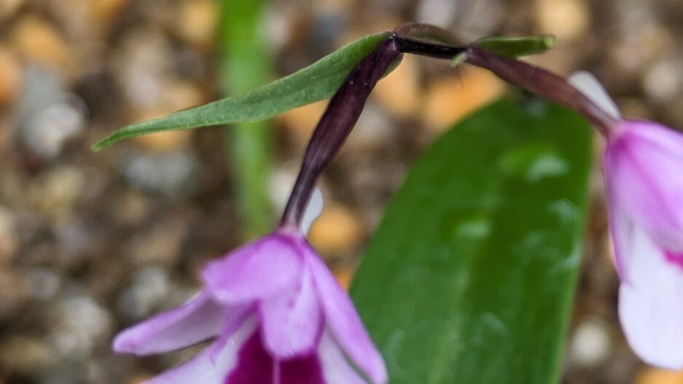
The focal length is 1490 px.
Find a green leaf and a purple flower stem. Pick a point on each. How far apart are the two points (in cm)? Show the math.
Green leaf: pixel (261, 97), depth ~ 7.0 cm
Purple flower stem: pixel (503, 70), depth ~ 7.6 cm
Offset across the image ~ 1.2 cm
Depth offset = 7.6 - 7.0 = 0.6 cm
Distance = sqrt(offset across the image**2 + depth offset**2) = sqrt(1.2**2 + 0.6**2) = 1.3 cm
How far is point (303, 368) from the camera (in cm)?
6.8
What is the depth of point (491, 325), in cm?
8.8
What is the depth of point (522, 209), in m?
0.095
